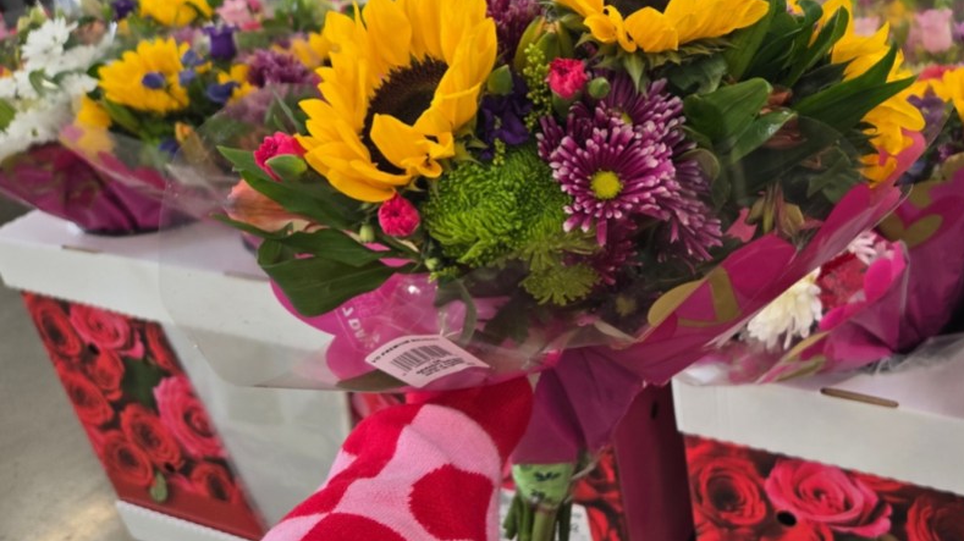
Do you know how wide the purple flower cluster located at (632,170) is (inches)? 3.5
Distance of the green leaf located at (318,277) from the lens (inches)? 28.7
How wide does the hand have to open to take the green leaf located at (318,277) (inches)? 1.1
